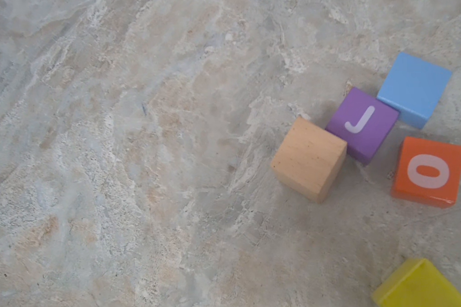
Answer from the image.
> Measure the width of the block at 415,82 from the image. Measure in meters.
0.030 meters, roughly.
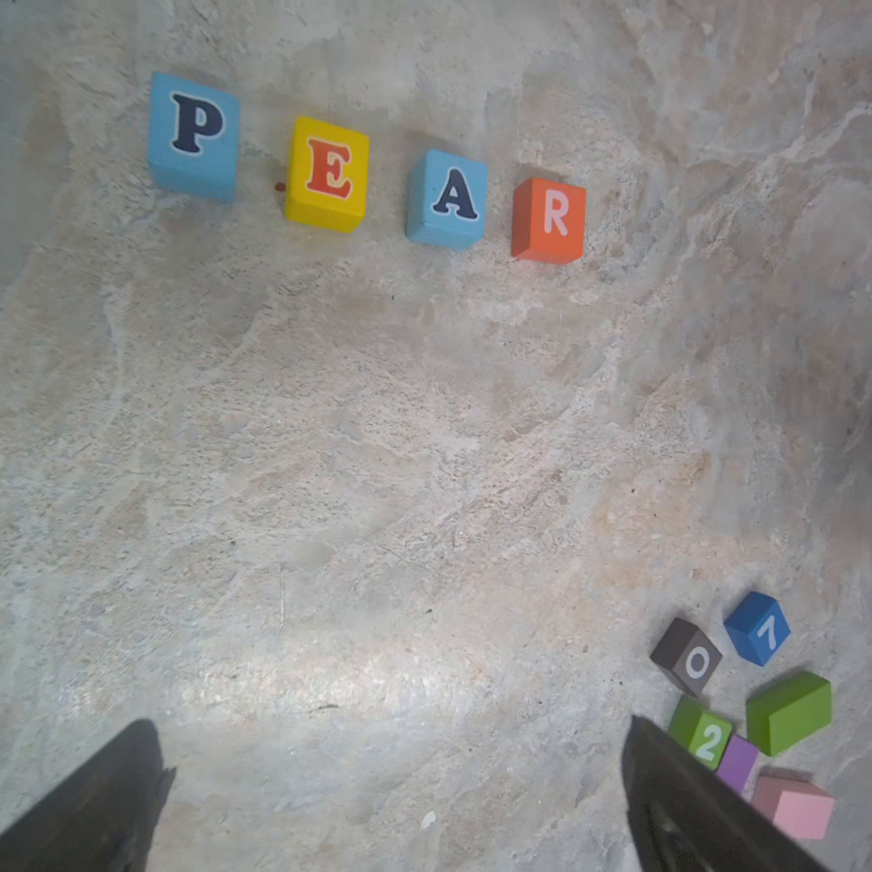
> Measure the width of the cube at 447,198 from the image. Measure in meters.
0.032 meters, roughly.
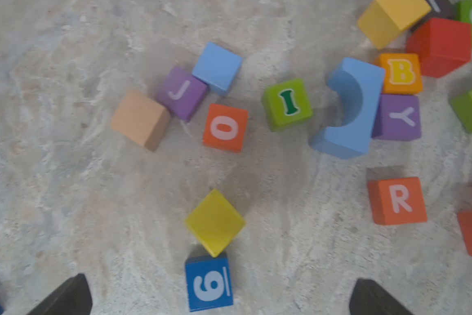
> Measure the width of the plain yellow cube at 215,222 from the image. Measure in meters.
0.029 meters, roughly.
